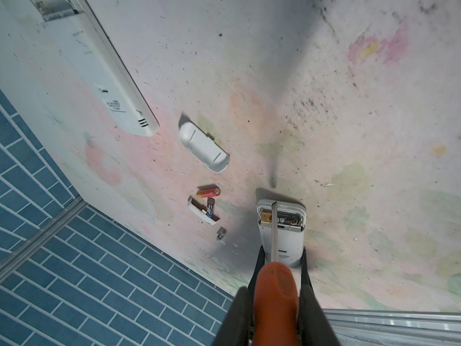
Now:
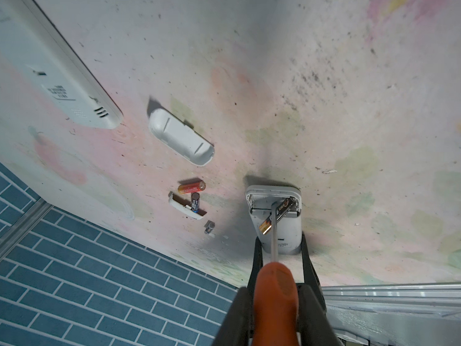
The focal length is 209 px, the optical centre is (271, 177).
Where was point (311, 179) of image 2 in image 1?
[311, 191]
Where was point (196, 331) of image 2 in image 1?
[199, 343]
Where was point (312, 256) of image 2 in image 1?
[315, 272]
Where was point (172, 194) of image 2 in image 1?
[191, 199]
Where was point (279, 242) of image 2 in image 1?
[281, 253]
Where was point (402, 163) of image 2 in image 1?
[390, 180]
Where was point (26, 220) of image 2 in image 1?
[64, 214]
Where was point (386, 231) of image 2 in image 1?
[383, 249]
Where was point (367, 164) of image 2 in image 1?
[360, 179]
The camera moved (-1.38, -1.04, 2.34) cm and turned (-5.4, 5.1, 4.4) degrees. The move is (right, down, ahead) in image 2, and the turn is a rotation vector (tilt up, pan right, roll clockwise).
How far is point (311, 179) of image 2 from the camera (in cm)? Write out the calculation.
Match in image 1: (311, 191)
Lens distortion: small
With the camera's turn undone = (311, 191) rotated by (5.4, -5.1, -4.4) degrees = (292, 169)
Parallax in x = 292 − 311 = -19 px
Pixels from centre = 292 − 271 = 21 px
Depth = (focal length × move right − pixels from centre × move ahead) ÷ parallax = (209 × (-1.38) − 21 × 2.34) ÷ (-19) = (-288.42 − 49.14) ÷ (-19) = -337.56 ÷ (-19) = 17.8 cm
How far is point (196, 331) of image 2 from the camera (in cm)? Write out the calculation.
Match in image 1: (199, 343)
Lens distortion: small, but non-square pixels can throw off triangulation
Estimated depth ≈ 76.8 cm
